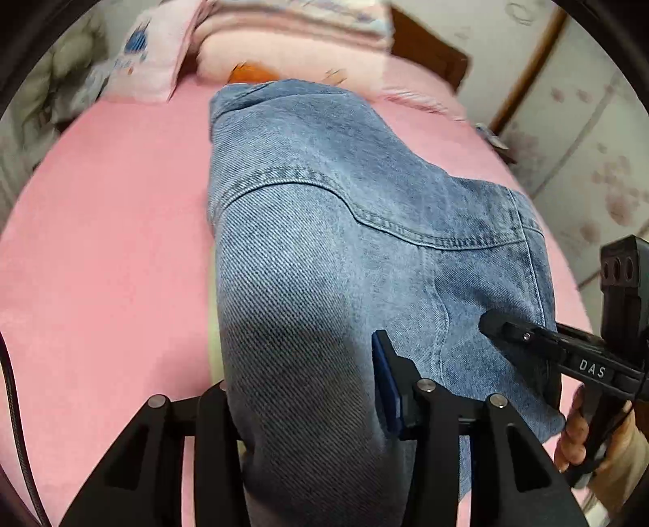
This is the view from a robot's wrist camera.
further back: the spot at pixel (392, 270) or the spot at pixel (287, 324): The spot at pixel (392, 270)
true distance the spot at pixel (413, 91) to the spot at pixel (287, 324): 120.4 cm
the spot at pixel (413, 91) distance to camera: 83.5 cm
the spot at pixel (414, 285) vs the spot at pixel (255, 223) closest: The spot at pixel (255, 223)
depth to the spot at pixel (129, 246): 25.8 cm
depth of the spot at pixel (428, 309): 14.8 cm
